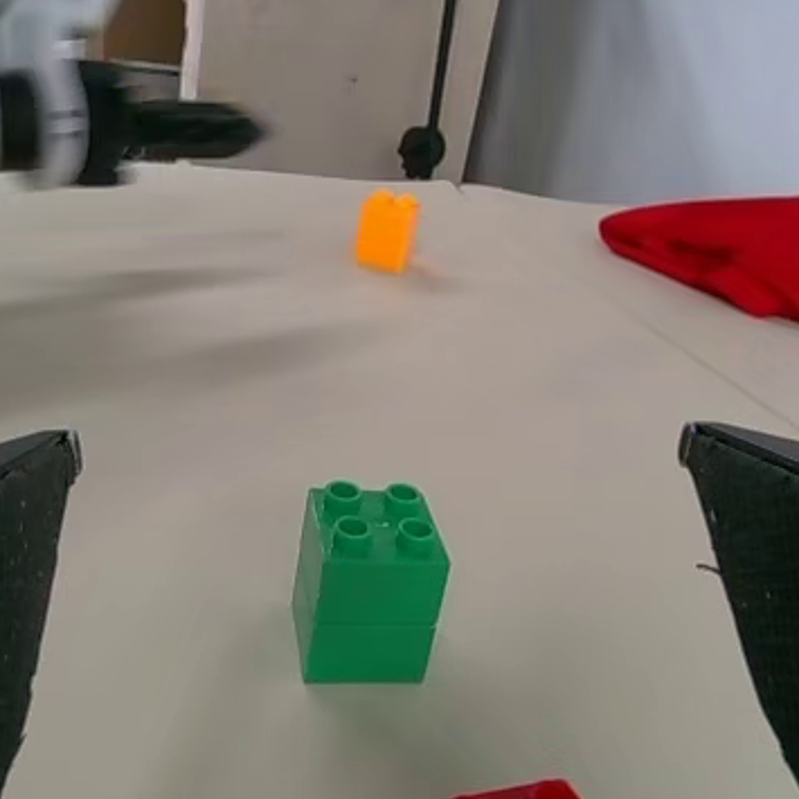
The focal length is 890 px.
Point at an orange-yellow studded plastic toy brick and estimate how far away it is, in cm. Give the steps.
Pixel: (385, 239)
Endpoints: (378, 269), (396, 197)
Span in pixels = sqrt((396 - 378)^2 + (269 - 197)^2) = 74 px
Physical span: about 4.6 cm
Distance = focal length * physical span / span in pixels = 890 * 4.6 / 74 = 55.3 cm
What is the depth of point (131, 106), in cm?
41.7
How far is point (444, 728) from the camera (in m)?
0.218
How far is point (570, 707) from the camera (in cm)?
23.0
